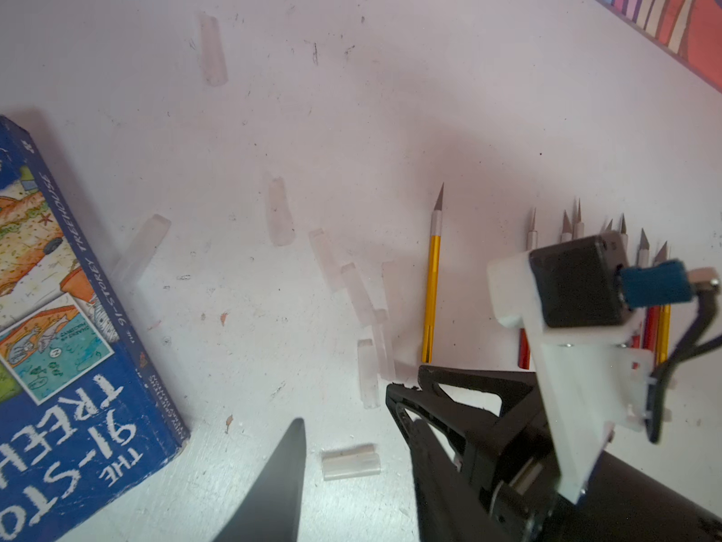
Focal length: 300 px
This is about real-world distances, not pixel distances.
Q: Report the point-to-point distance between the point at (x=441, y=509) and the point at (x=12, y=230).
A: My estimate is 8.7 inches.
Q: Let me know the depth of the point at (x=107, y=166).
A: It's about 7.3 inches away.
Q: From where this photo was taken, how far away is the point at (x=557, y=43)?
A: Around 12.2 inches.
Q: How far would I have to move to get from the point at (x=69, y=212) to the point at (x=25, y=77) in a straight line?
A: Somewhere around 3.2 inches.
